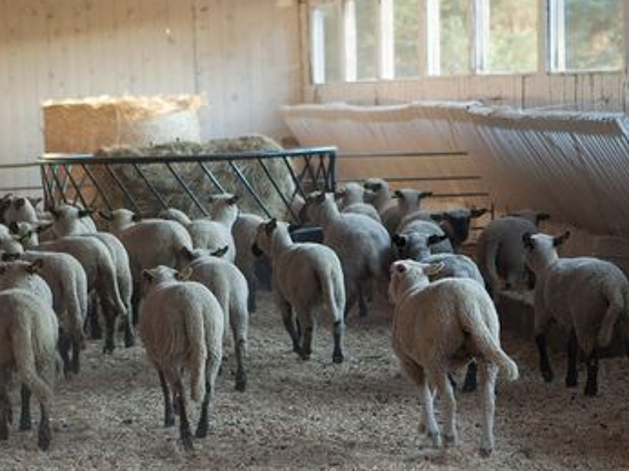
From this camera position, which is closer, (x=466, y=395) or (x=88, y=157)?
(x=466, y=395)

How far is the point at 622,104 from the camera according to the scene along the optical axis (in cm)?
1084

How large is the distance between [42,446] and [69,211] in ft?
11.5

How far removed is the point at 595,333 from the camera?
23.6 feet

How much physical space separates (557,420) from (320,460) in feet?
4.19

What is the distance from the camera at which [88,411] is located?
7482 mm

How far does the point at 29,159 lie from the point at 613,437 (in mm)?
15359

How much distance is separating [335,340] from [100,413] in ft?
5.44

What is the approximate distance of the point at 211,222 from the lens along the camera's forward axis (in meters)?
9.92

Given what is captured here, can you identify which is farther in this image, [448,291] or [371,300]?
[371,300]

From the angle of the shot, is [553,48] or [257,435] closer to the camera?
[257,435]

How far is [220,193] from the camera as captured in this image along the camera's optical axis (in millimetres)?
11677

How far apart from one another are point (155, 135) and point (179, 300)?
31.1ft

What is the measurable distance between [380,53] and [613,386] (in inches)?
440

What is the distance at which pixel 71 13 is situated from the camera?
20448mm

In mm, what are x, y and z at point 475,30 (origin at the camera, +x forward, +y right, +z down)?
(14435, 1638, -2094)

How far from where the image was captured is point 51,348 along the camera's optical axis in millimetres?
6710

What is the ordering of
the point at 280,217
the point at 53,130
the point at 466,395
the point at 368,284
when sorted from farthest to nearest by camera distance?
the point at 53,130, the point at 280,217, the point at 368,284, the point at 466,395

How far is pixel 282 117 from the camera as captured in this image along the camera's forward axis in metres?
21.7

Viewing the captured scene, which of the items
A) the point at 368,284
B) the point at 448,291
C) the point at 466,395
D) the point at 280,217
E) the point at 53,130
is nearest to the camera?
the point at 448,291

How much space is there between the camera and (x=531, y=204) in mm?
12274

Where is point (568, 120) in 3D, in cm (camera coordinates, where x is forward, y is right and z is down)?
(1001, 180, -81)

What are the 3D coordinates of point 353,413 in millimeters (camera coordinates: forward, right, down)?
(7245, 199, 908)
